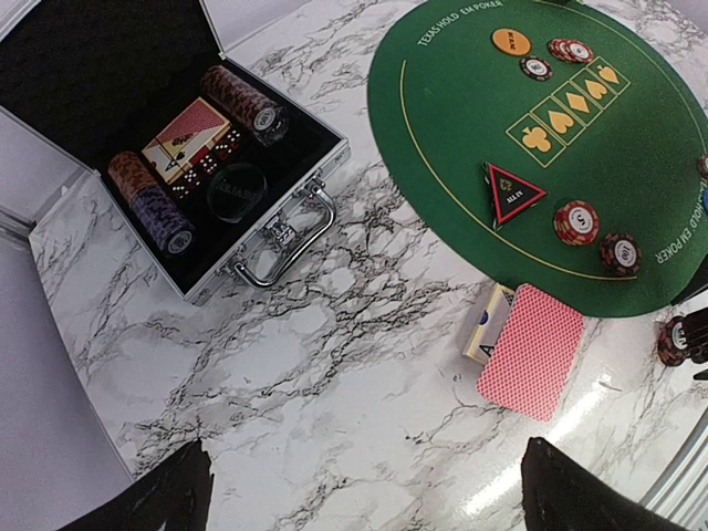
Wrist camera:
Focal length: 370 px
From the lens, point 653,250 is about 305 millimetres away.
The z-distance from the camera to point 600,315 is 296 millimetres.
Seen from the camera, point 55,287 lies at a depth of 348 millimetres.
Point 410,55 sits 383 millimetres from the camera.
